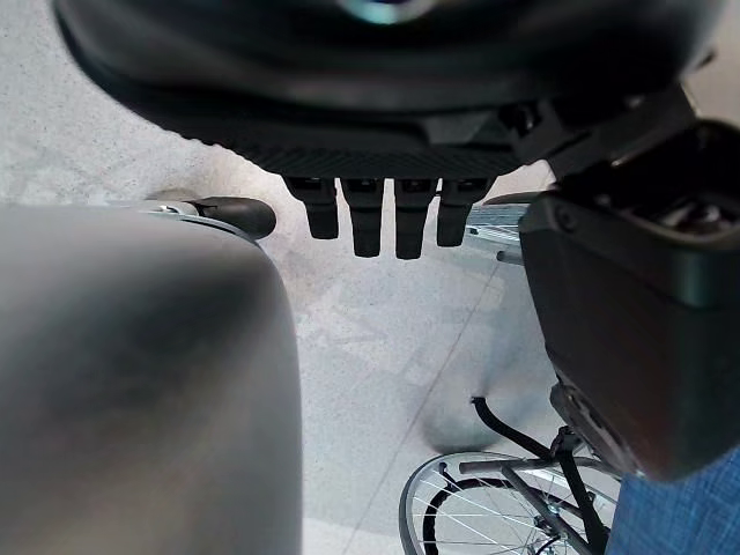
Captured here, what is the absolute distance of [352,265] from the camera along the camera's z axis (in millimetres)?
616

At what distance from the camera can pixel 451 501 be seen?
72.2 cm

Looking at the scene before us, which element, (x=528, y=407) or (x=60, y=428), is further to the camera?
(x=528, y=407)

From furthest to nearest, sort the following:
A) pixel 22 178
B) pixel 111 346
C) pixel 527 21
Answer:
1. pixel 22 178
2. pixel 111 346
3. pixel 527 21

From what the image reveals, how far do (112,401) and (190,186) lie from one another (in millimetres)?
523

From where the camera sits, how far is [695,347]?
5.4 centimetres

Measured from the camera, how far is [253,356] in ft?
0.595

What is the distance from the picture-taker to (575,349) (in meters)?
0.076

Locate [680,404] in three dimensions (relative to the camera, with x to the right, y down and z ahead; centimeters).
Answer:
(5.1, 2.0, 6.0)

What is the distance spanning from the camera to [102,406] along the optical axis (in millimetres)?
119

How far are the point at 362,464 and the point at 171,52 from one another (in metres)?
0.725

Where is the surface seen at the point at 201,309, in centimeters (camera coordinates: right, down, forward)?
(-9.0, 0.9, 17.2)

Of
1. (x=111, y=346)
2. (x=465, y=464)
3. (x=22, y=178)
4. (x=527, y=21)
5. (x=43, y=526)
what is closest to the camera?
(x=527, y=21)

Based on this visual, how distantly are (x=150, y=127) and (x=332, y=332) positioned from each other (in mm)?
418

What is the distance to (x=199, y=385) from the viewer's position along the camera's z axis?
149mm

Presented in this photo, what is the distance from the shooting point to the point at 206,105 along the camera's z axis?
52 millimetres

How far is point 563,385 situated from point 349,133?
77 millimetres

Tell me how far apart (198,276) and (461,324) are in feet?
1.910

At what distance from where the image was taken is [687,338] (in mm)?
54

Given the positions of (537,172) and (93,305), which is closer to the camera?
(93,305)

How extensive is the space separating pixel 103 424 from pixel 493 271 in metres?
0.683

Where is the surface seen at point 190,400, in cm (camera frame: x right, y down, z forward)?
(-8.0, 4.5, 14.3)

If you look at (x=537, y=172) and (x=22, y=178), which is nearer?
(x=22, y=178)
